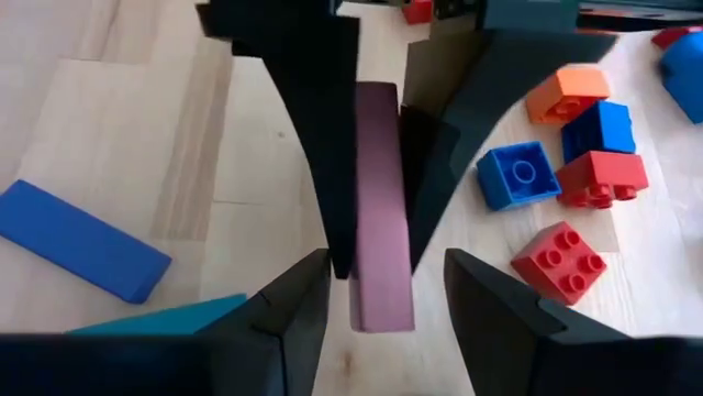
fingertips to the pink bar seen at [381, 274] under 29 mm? Yep.
